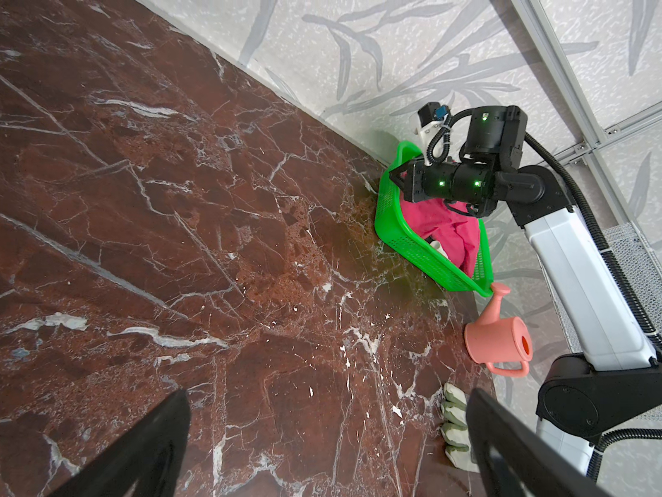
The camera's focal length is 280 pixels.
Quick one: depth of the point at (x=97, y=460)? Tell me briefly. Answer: The point at (x=97, y=460) has a depth from the camera of 0.065 m.
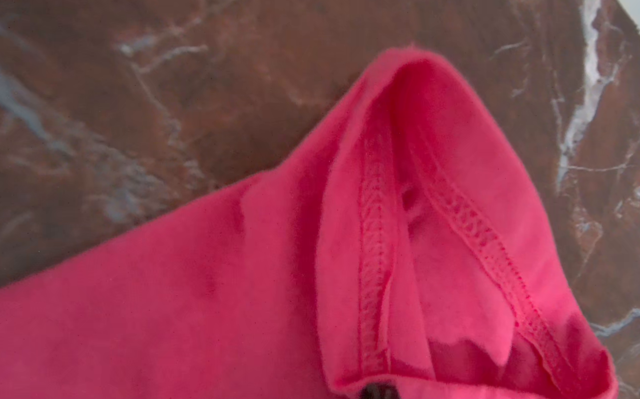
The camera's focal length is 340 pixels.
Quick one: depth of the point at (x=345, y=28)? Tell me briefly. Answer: The point at (x=345, y=28) has a depth from the camera of 0.083 m.
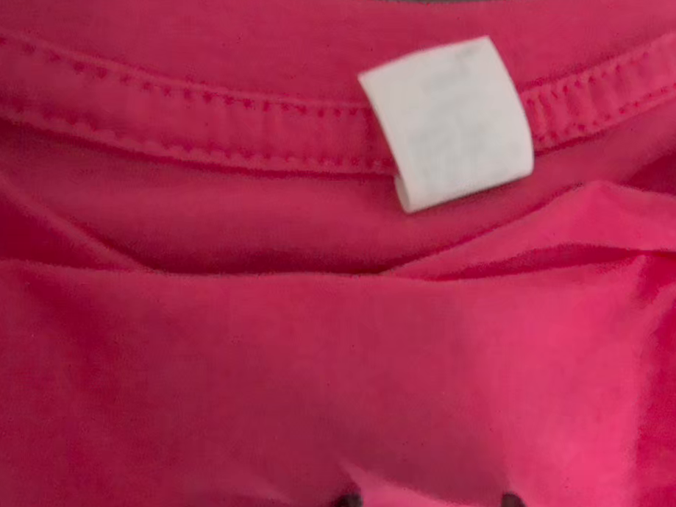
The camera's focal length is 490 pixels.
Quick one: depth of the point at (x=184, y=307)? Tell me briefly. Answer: The point at (x=184, y=307) has a depth from the camera of 0.084 m.
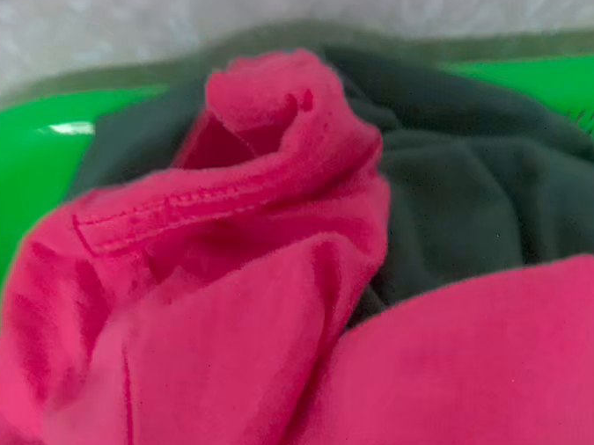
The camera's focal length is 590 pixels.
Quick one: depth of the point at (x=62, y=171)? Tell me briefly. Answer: The point at (x=62, y=171) has a depth from the camera of 0.236 m.
